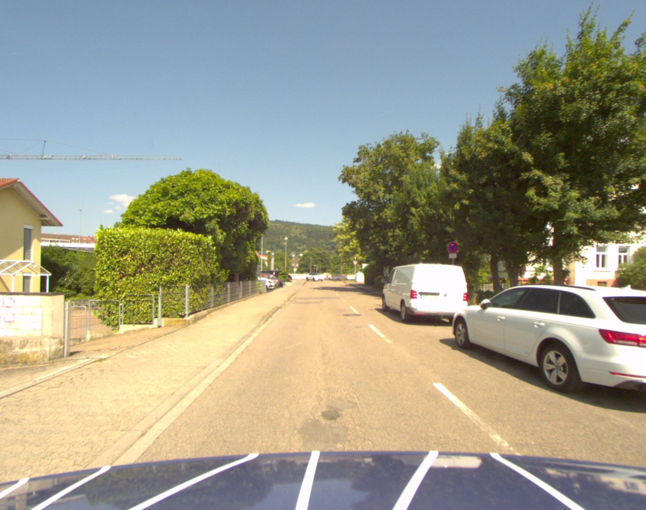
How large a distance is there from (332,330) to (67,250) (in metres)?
28.7

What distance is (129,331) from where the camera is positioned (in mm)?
9875

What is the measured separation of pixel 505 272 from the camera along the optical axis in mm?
13446

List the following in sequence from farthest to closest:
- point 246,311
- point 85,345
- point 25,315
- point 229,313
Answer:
point 246,311 → point 229,313 → point 85,345 → point 25,315

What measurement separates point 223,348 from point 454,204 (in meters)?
9.44

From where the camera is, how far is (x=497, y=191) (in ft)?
39.0

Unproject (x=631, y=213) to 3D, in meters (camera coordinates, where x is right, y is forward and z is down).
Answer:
(8.49, 9.90, -1.13)

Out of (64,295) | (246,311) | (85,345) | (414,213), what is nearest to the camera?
(85,345)

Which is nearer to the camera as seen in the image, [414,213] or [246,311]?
[246,311]

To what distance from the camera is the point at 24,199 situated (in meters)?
22.5

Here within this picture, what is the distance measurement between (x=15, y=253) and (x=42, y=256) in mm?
5122

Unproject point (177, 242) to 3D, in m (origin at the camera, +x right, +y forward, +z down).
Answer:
(-4.26, 10.10, -0.34)

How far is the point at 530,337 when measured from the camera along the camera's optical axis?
17.3 ft

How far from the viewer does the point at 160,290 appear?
33.0 feet

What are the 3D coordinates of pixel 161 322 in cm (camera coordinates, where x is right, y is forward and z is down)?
(-479, 1011, 201)

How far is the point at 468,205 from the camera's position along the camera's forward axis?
492 inches

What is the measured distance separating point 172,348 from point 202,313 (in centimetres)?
431

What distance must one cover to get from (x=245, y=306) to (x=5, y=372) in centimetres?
1059

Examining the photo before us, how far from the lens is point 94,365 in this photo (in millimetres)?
6010

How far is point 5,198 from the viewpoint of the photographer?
70.2ft

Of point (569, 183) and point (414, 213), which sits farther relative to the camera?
point (414, 213)

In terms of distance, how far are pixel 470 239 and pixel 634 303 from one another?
2880 cm

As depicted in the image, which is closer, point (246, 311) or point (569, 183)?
point (569, 183)
